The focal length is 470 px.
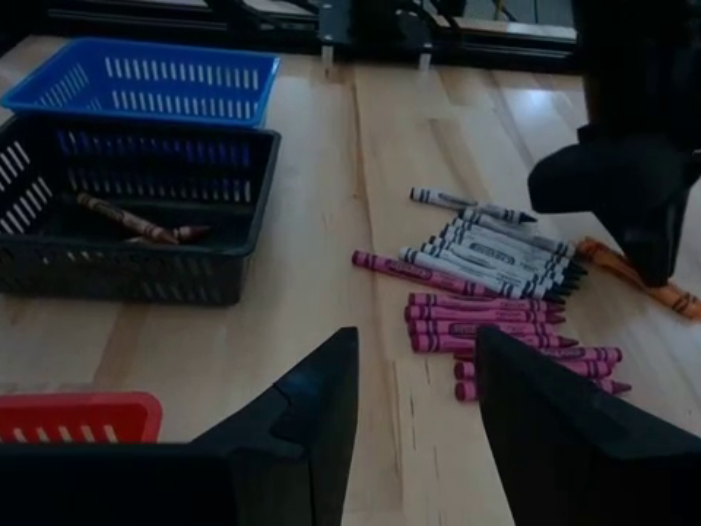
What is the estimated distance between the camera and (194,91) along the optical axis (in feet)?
1.247

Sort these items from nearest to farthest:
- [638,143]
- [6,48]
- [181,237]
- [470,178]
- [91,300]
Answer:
[638,143], [91,300], [181,237], [470,178], [6,48]

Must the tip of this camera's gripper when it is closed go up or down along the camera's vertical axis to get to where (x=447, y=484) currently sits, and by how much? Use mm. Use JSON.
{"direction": "down", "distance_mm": 74}

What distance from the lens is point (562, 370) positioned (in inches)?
3.15

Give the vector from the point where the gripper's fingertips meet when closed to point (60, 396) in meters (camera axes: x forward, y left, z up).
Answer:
(0.048, 0.109, -0.024)

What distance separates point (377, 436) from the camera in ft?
0.688

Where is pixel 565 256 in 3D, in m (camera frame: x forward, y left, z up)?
(0.301, -0.140, 0.004)

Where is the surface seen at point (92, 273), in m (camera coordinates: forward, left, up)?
(0.235, 0.125, -0.005)

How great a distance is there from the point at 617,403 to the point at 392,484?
0.147 m

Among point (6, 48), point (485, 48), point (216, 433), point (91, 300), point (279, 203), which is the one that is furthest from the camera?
point (485, 48)

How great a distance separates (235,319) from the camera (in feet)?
0.826

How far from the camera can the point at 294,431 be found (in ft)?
0.202

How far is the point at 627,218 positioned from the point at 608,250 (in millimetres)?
42

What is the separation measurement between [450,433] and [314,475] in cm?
16.5

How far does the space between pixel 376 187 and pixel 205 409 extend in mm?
200

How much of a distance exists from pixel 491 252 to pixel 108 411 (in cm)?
22.5

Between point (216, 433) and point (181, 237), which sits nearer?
point (216, 433)

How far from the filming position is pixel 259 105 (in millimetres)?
311

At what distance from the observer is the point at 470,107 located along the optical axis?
18.19 inches

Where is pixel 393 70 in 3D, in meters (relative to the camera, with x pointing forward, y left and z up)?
(0.510, -0.047, 0.207)

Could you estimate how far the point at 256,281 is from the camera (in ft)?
0.896

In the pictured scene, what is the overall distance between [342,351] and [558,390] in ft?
0.127

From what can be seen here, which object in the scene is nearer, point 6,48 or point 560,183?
point 560,183

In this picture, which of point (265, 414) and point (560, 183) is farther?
point (560, 183)

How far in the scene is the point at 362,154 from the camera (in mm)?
382

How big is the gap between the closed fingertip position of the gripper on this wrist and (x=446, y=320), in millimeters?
150

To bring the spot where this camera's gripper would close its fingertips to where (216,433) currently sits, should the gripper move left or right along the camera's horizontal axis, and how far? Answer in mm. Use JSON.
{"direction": "left", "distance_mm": 33}
